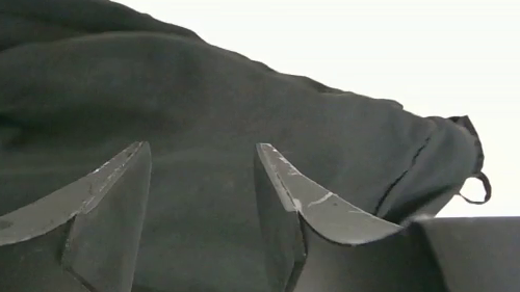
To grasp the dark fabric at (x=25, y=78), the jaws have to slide left.
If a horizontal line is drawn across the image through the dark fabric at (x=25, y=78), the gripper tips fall below it.
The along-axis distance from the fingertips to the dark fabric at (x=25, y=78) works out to 3cm.
